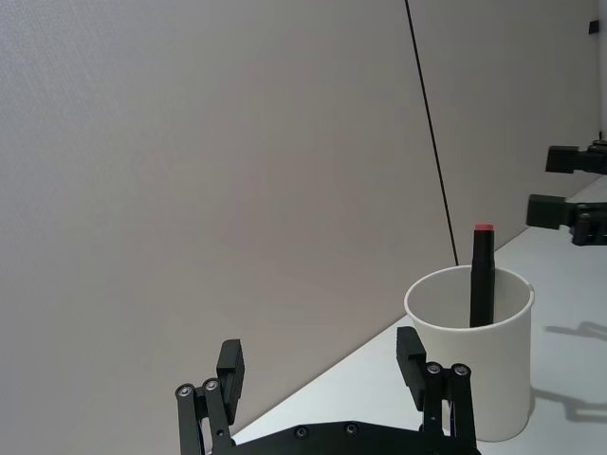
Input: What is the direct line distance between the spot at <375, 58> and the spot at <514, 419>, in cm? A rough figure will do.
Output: About 35 cm
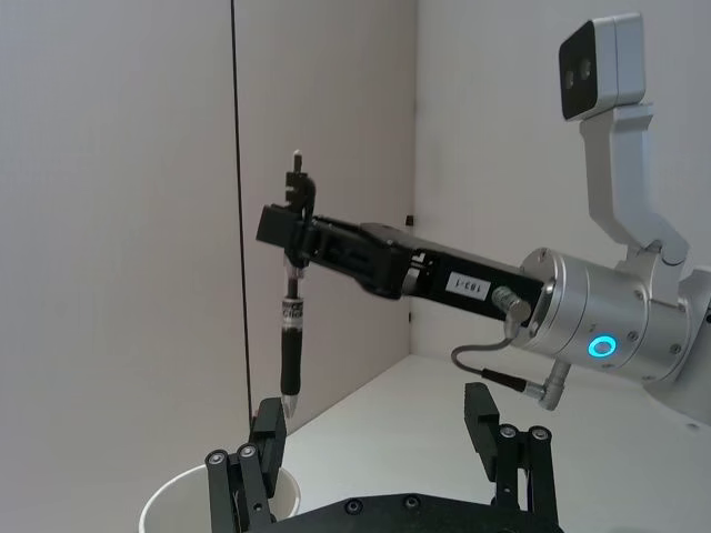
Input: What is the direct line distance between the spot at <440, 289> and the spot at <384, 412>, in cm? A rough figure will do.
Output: About 42 cm
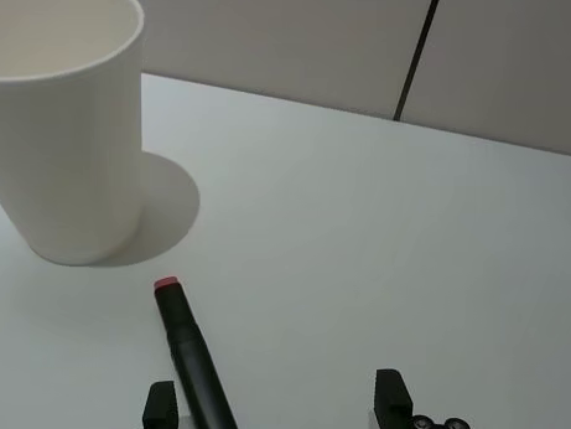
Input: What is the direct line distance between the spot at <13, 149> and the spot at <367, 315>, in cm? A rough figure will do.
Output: About 18 cm
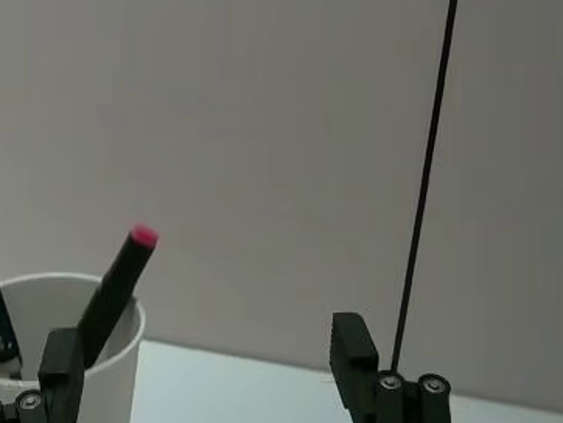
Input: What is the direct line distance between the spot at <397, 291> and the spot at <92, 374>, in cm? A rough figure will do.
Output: About 22 cm
